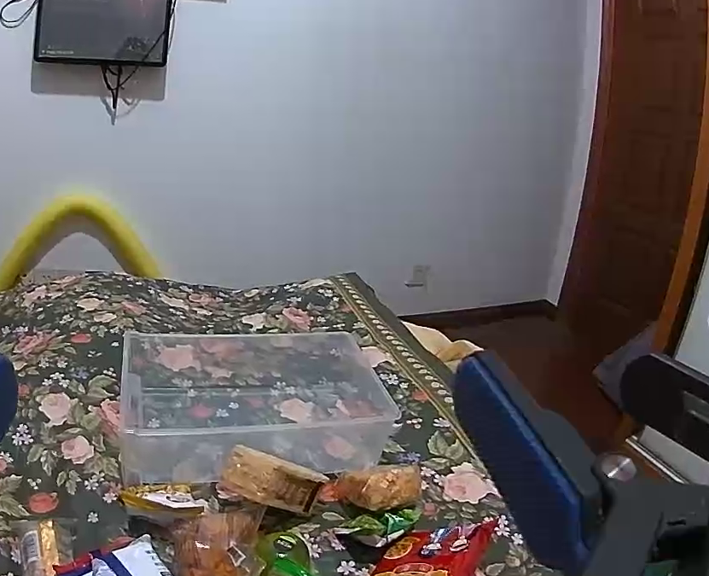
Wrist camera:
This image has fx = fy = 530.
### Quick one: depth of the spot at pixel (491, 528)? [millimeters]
Roughly 371 millimeters

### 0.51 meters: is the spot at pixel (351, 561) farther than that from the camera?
No

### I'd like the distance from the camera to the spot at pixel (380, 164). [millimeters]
Roughly 1849 millimeters

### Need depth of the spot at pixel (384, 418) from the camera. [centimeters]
Roughly 48.1 centimeters

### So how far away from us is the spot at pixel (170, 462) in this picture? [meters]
Roughly 0.419 meters

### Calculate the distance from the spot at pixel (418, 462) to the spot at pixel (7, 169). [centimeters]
Roughly 143.5 centimeters

